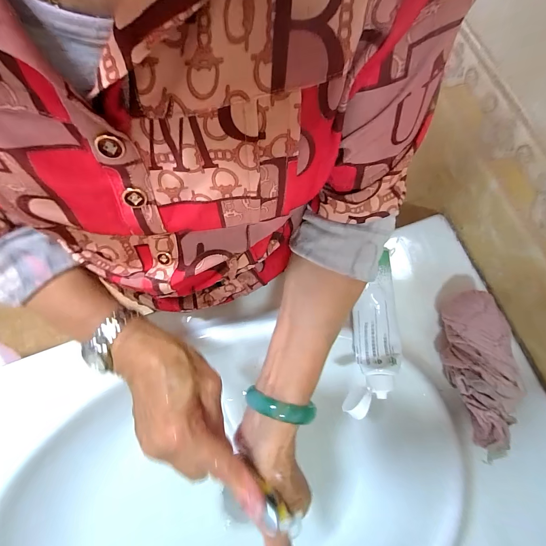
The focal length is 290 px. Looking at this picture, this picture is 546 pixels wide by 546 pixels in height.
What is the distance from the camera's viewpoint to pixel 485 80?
0.291 meters

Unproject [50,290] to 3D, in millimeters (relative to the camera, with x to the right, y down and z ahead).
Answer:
(-169, 13, 224)

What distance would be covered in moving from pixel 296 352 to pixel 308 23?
8.48 inches

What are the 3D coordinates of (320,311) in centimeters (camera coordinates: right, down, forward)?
(4.0, 3.3, 24.9)

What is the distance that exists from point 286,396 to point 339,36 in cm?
23.6

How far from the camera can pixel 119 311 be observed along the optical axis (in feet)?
0.768

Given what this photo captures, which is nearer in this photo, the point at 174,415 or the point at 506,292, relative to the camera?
the point at 174,415

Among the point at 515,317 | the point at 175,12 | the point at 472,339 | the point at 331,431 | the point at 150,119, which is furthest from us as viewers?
the point at 331,431

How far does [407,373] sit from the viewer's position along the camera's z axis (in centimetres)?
35.4

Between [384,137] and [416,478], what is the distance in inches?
14.55

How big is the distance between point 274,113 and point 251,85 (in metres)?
0.016

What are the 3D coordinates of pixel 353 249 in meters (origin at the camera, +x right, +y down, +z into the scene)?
(0.066, -0.019, 0.240)

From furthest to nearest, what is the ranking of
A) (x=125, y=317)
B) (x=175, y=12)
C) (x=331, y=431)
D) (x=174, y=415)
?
(x=331, y=431) → (x=125, y=317) → (x=174, y=415) → (x=175, y=12)

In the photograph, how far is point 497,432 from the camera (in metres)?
0.299

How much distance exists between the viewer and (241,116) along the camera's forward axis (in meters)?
0.138

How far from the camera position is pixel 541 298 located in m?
0.317

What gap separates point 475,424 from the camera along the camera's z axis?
321 millimetres

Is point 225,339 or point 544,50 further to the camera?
point 225,339

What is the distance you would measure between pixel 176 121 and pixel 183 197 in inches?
1.74

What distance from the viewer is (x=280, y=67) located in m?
0.125

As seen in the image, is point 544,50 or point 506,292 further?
point 506,292

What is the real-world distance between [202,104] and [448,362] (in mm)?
354

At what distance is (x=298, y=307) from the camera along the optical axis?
0.261 m
